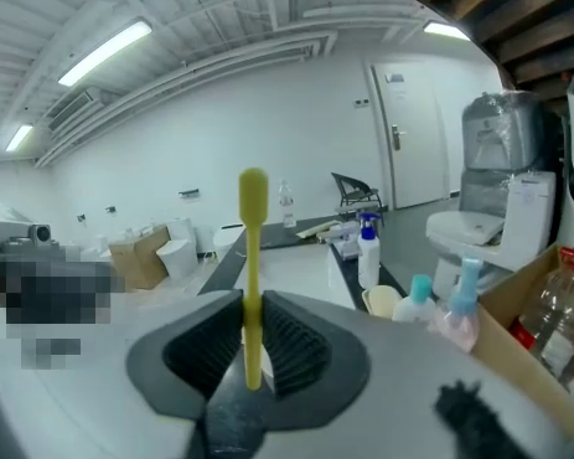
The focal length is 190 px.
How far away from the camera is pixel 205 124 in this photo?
2.10 m

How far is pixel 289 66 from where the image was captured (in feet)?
6.25

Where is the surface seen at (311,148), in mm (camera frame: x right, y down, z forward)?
(346, -1039, 2290)

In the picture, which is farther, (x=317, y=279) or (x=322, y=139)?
(x=322, y=139)

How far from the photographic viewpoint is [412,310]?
0.755 ft

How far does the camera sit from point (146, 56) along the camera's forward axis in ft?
4.11

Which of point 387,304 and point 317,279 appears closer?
point 387,304

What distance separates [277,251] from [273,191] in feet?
6.02

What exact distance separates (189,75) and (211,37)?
54.5 cm

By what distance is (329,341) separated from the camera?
2.88 inches

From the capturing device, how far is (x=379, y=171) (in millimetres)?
2419

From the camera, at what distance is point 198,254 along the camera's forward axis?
8.923 ft

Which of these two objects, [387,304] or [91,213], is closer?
[387,304]

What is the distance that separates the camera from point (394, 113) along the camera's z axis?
2139mm

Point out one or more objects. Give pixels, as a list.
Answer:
- yellow toothbrush (251, 251)

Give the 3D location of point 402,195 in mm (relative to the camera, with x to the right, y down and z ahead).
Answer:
(1674, -439, 2529)

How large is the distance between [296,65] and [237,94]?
90.1 cm

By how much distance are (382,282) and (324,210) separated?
2.19m
